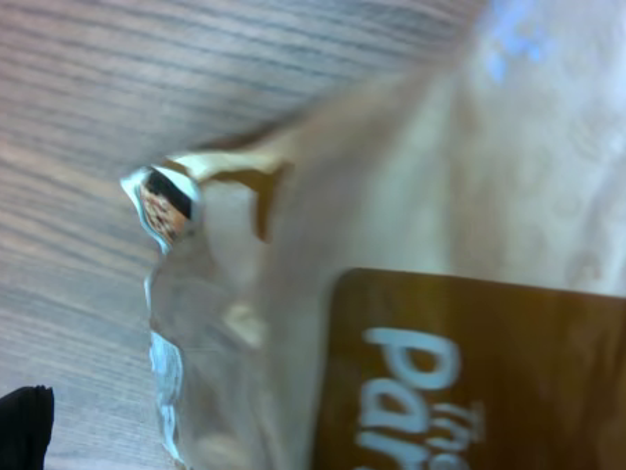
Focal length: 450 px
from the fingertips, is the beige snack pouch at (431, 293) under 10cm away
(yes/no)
No

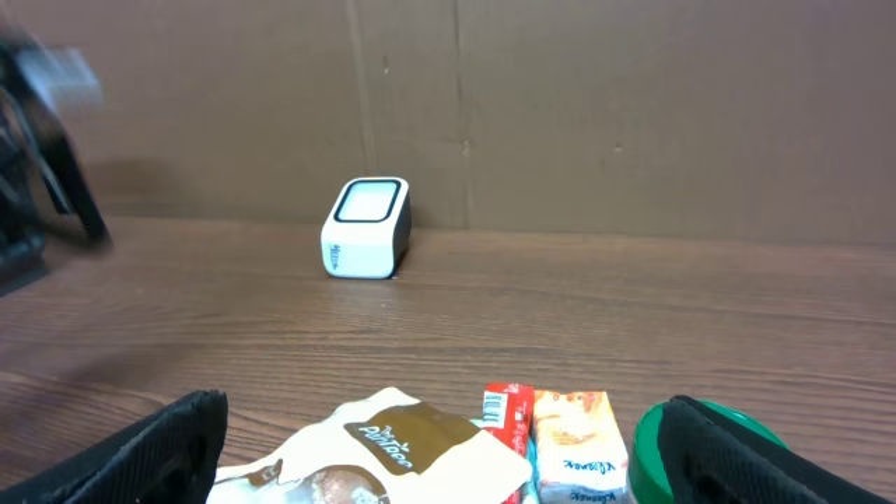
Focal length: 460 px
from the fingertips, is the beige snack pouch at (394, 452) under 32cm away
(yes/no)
Yes

